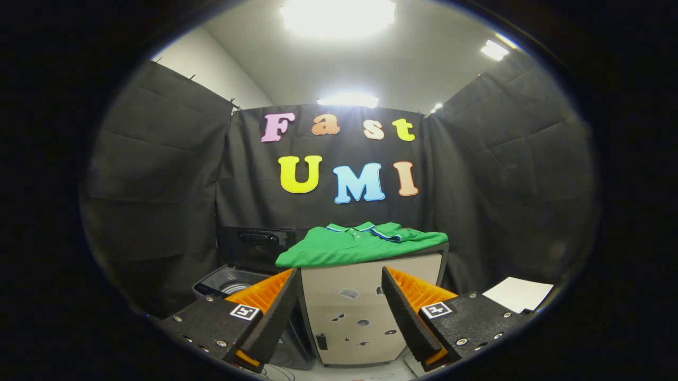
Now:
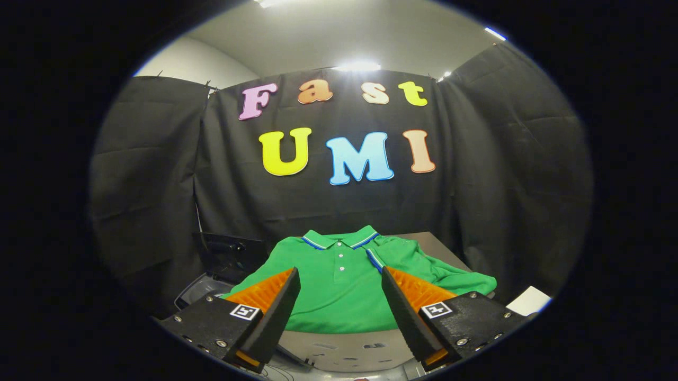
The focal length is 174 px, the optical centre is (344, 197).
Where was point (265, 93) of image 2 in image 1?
[284, 121]
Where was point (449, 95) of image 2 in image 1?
[433, 130]
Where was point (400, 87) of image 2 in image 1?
[394, 124]
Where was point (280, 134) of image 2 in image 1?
[297, 159]
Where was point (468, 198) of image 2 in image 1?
[445, 214]
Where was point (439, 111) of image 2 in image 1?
[424, 144]
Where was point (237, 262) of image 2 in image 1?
[265, 253]
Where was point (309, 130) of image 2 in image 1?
[320, 158]
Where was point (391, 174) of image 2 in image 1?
[382, 196]
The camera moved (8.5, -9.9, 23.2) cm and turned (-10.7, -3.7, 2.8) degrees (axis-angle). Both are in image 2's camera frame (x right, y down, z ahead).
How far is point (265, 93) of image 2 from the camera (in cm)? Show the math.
Match in image 1: (284, 121)
Lens distortion: too large to triangulate
Depth by eye ≈ 90.6 cm
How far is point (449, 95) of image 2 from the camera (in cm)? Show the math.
Match in image 1: (433, 130)
Lens distortion: too large to triangulate
Depth by eye ≈ 76.4 cm
